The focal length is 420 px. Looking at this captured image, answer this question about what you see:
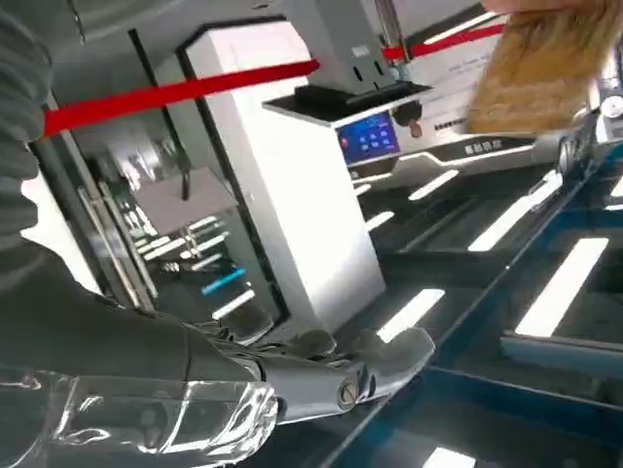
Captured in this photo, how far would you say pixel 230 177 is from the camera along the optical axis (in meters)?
3.809

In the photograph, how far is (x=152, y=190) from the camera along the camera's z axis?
4.926 ft

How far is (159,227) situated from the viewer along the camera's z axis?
1428mm

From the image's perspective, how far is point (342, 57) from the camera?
1.233 metres
